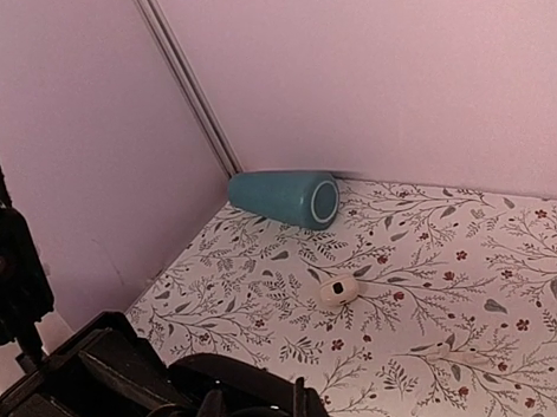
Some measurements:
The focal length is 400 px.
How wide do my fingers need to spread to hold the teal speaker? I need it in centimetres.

8.5 cm

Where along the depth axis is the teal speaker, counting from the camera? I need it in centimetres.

62.6 cm

